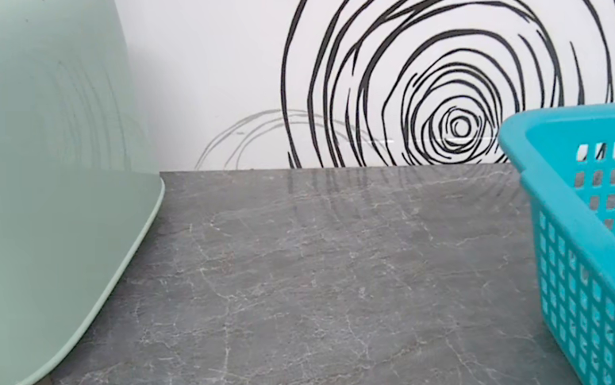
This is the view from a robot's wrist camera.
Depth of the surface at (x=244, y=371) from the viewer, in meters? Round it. Approx. 0.28 m
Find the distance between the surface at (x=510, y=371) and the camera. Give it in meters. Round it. Approx. 0.27 m
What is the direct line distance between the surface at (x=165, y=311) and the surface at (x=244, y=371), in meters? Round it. Approx. 0.07 m
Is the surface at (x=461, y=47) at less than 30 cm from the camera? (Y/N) N
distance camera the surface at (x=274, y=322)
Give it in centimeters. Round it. Approx. 31 cm
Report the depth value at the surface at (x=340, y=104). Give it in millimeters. Approx. 500 mm
